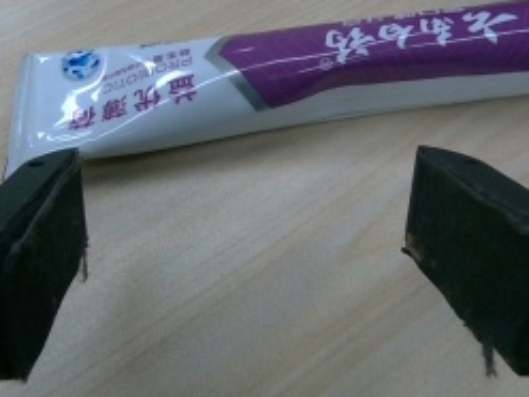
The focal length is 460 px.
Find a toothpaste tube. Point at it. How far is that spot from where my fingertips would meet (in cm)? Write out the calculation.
Where the fingertips would meet: at (250, 171), depth ≈ 11.4 cm
Toothpaste tube: at (111, 101), depth ≈ 13.7 cm
Ahead = object depth - fingertip depth = 13.7 - 11.4 = 2.3 cm
Right of the fingertips ≈ -3.9 cm
Down from the fingertips ≈ -1.9 cm
Distance = sqrt(ahead^2 + right^2 + down^2) = sqrt(2.3^2 + (-3.9)^2 + (-1.9)^2) = 4.9 cm
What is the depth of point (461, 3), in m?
0.180
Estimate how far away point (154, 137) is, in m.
0.134
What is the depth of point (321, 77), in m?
0.131
